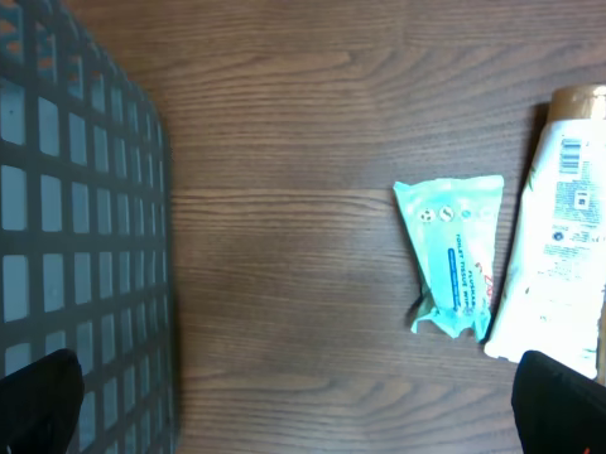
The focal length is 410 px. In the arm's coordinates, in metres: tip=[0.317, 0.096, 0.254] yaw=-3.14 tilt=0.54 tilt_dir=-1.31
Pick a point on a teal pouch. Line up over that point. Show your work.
Teal pouch: pixel (450, 207)
Going straight down, the gripper lands at: (334, 286)
Error right in the picture: about 0.091 m
Error up in the picture: about 0.065 m
Picture right, in the arm's axes = (cos(yaw), sin(yaw)) = (cos(-3.14), sin(-3.14)) = (-1.000, -0.002)
Picture up, in the arm's axes = (-sin(yaw), cos(yaw)) = (0.002, -1.000)
Move = error right * picture right + error up * picture up = 0.091 * (-1.000, -0.002) + 0.065 * (0.002, -1.000) = (-0.091, -0.065) m
Goal = tip + move = (0.317, 0.096) + (-0.091, -0.065) = (0.226, 0.031) m
Distance to move = sqrt((-0.091)^2 + (-0.065)^2) = 0.112 m
Lined up to begin with (within 0.02 m)? 0.112 >= 0.02, so no
